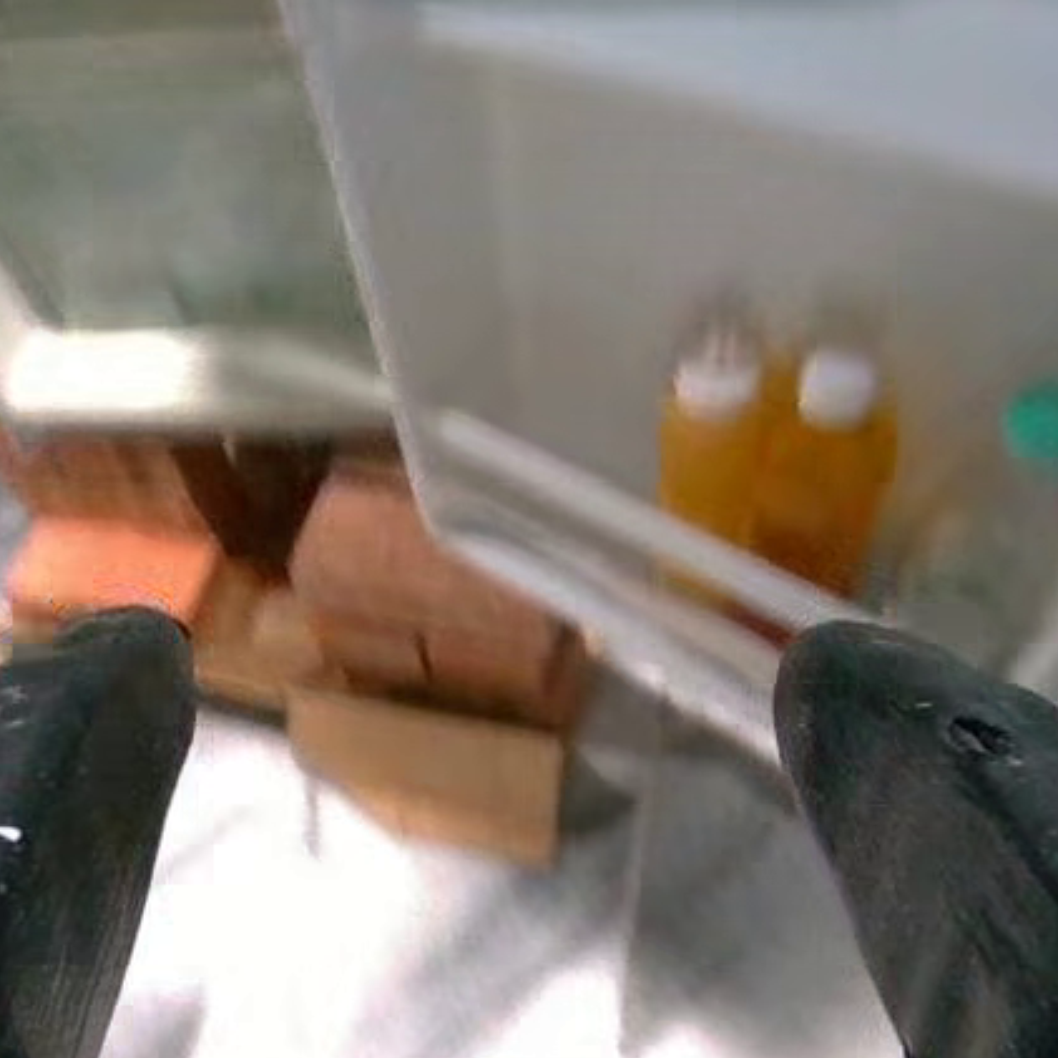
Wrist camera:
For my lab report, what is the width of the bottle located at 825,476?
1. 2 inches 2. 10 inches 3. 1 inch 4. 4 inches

1

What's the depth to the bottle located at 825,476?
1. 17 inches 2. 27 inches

1

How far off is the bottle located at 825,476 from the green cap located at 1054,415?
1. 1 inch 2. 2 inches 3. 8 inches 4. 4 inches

4

